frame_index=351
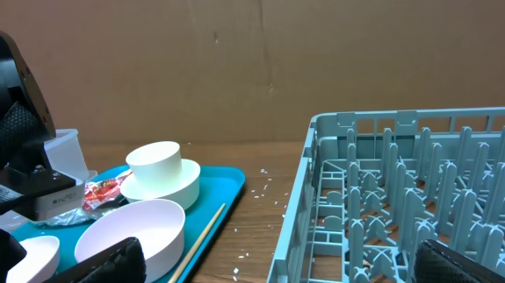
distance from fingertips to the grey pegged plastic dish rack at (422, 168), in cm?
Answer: Approx. 41.0 cm.
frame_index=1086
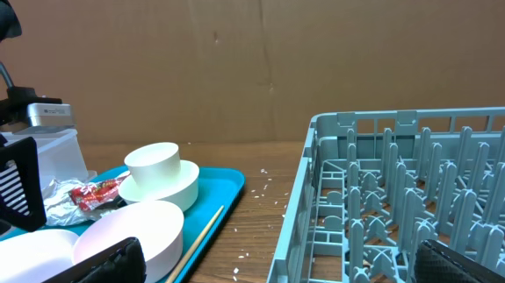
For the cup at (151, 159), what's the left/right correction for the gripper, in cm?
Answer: 18.3 cm left.
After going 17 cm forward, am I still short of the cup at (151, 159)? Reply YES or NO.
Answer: YES.
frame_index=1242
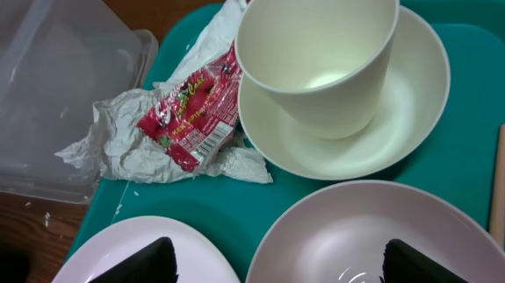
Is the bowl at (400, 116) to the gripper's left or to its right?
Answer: Right.
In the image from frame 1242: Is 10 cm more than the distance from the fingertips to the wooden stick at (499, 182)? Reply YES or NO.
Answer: NO.
